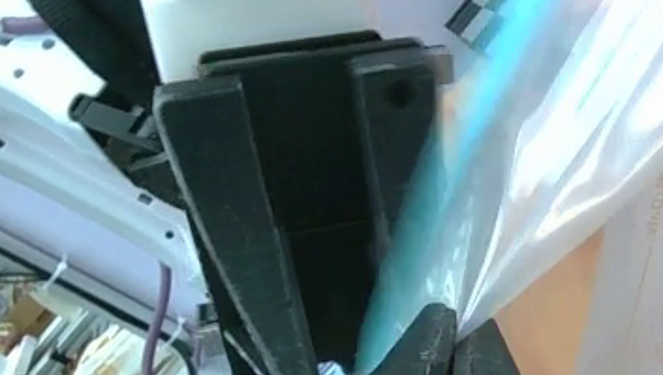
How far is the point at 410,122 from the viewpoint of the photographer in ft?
0.683

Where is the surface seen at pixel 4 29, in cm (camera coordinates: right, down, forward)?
(-14.4, -7.1, 40.1)

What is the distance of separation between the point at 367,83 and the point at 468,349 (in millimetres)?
99

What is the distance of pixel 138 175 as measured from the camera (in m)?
0.368

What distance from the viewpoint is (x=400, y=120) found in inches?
8.19

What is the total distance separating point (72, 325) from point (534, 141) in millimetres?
1375

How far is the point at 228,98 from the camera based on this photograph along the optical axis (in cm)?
20.4

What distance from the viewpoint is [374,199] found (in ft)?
0.717

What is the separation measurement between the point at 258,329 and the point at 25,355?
1.386 meters

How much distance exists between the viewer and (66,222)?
88.8cm

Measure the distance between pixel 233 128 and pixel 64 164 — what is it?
0.330 meters

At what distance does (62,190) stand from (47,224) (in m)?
0.380

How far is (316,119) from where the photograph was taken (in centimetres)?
21.4

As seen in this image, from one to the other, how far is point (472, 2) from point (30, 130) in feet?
1.531

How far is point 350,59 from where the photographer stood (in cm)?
21.0

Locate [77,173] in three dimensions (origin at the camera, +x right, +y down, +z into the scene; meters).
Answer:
(-0.146, -0.007, 0.514)

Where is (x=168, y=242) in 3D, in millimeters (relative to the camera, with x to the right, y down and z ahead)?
(-100, 36, 540)

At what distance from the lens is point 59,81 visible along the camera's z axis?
0.382m
